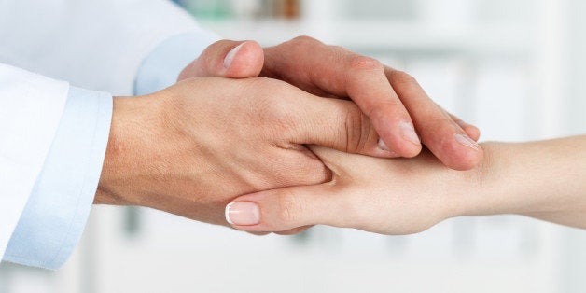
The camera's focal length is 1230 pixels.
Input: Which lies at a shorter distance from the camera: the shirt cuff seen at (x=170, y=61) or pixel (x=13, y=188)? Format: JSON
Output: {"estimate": "pixel (x=13, y=188)"}
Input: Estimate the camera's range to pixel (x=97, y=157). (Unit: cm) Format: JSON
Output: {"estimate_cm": 55.0}
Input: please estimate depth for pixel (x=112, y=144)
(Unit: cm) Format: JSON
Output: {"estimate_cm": 56.4}
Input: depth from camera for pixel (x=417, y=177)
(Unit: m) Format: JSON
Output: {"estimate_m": 0.599}
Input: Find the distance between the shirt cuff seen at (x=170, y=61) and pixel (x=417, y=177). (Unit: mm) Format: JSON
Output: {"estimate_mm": 171}
